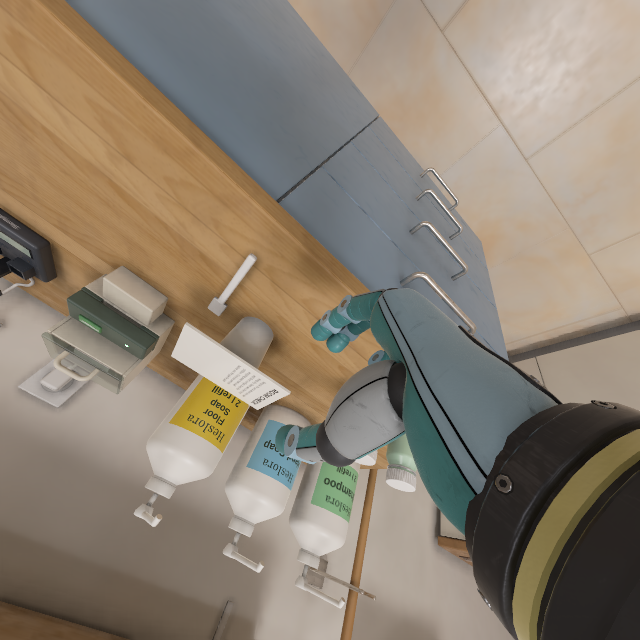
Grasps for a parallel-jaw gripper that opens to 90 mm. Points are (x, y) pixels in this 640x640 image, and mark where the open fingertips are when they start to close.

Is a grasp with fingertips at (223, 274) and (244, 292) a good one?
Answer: Yes

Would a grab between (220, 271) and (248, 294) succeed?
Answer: Yes

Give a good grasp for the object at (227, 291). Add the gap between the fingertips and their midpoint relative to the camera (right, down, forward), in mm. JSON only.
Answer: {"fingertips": [[221, 279], [240, 295]], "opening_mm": 32, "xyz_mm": [-120, -43, 345]}

